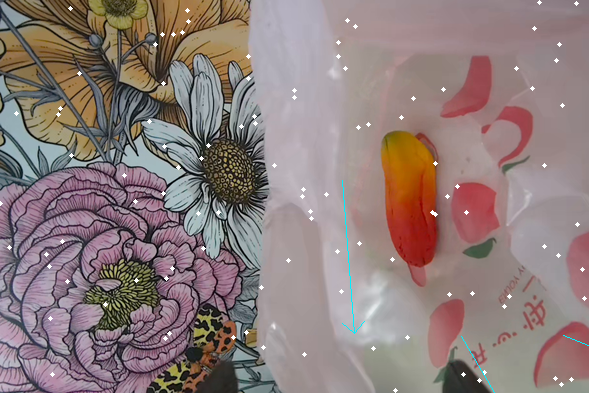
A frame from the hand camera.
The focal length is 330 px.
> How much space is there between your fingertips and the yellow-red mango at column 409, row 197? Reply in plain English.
Around 8.8 inches, I'd say.
